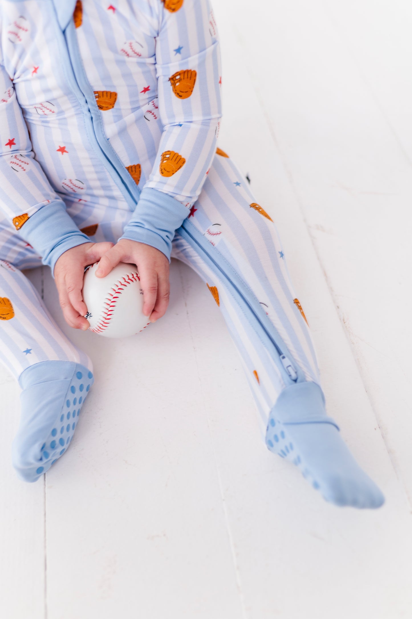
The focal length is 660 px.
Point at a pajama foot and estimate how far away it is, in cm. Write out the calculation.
Location: (319, 448)
Edges: (279, 396), (365, 507)
Size in pixels = sqrt((365 - 279)^2 + (507 - 396)^2) = 140 px
Real size: about 11.5 cm
Distance = focal length * real size / size in pixels = 660 * 11.5 / 140 = 54.2 cm
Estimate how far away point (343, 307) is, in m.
0.694
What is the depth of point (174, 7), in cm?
57.3
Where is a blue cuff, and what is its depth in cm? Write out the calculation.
Location: (155, 220)
Edges: (146, 244), (166, 193)
Size in pixels = sqrt((166 - 146)^2 + (244 - 193)^2) = 55 px
Real size: about 5.3 cm
Distance = focal length * real size / size in pixels = 660 * 5.3 / 55 = 63.6 cm
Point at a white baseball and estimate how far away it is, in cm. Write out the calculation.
Location: (115, 301)
Edges: (98, 262), (124, 337)
Size in pixels = sqrt((124 - 98)^2 + (337 - 262)^2) = 79 px
Real size: about 7.3 cm
Distance = focal length * real size / size in pixels = 660 * 7.3 / 79 = 61.0 cm
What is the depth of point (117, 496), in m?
0.594
